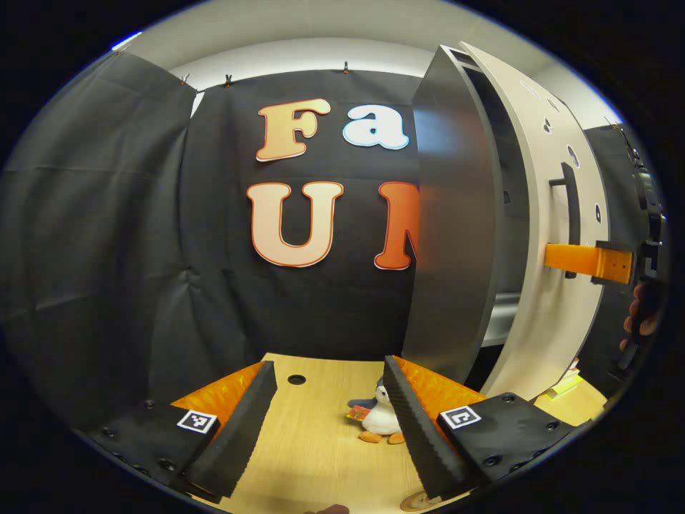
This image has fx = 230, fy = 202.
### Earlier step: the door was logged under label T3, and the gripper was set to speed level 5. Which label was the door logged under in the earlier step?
The door was logged under label T3.

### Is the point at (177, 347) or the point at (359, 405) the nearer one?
The point at (359, 405)

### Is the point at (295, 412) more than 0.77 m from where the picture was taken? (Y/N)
N

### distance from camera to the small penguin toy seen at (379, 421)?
Approx. 0.356 m

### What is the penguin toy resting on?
The penguin toy is on the light wooden table top.

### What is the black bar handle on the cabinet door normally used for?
Pulling the door open or closed

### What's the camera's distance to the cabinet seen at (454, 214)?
Approx. 0.369 m

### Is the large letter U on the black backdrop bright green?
No, the letter U is a pale pinkish cream colour with a reddish edge.

